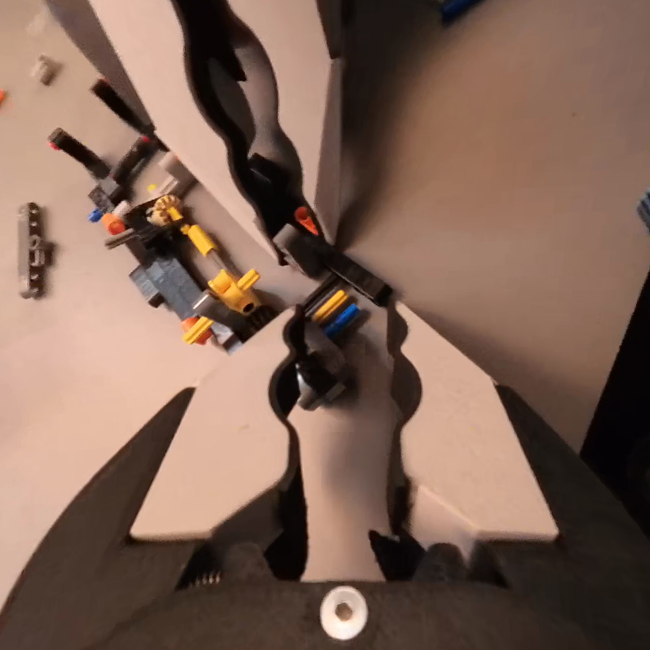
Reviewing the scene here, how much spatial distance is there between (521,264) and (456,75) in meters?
0.088

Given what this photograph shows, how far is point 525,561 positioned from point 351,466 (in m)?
0.094

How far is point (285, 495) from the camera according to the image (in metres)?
0.069

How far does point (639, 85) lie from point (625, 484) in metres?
0.168

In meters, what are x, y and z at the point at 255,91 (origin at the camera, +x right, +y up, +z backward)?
(-0.033, 0.114, -0.199)

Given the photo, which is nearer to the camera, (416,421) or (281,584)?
(281,584)

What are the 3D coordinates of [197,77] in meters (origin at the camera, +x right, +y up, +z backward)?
(-0.042, 0.081, -0.135)

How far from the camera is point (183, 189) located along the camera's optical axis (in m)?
0.200

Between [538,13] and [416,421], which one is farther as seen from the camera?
[538,13]

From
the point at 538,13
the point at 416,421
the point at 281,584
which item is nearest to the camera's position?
the point at 281,584

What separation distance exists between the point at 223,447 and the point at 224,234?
0.132m

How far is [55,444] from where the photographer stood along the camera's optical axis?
0.193 meters

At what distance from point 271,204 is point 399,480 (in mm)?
135

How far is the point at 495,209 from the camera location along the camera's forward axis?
0.484 feet

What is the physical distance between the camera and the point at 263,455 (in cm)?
7.5

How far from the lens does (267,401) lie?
0.089 meters

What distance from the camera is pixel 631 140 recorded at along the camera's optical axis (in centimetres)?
13.6

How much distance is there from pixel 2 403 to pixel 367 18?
267 mm

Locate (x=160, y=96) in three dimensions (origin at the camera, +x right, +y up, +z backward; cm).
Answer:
(-5.4, 7.5, -13.6)

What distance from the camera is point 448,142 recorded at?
6.30 inches

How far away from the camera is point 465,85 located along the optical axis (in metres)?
0.163

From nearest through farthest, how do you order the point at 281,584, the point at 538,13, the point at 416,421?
the point at 281,584 → the point at 416,421 → the point at 538,13
